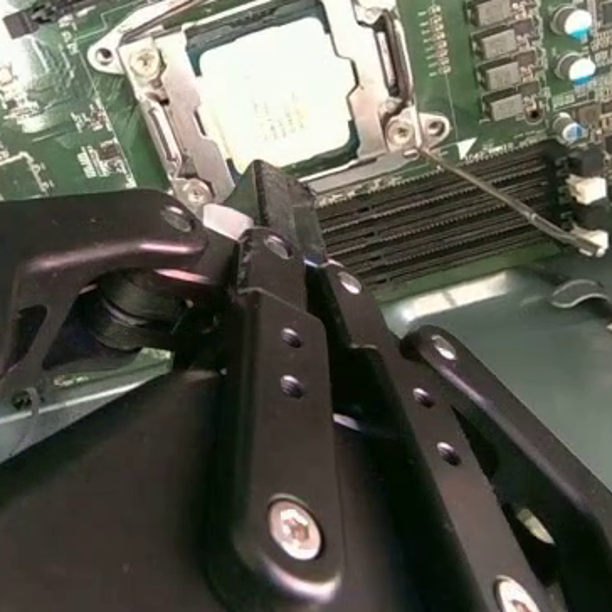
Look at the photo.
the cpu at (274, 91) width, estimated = 1.9 in.
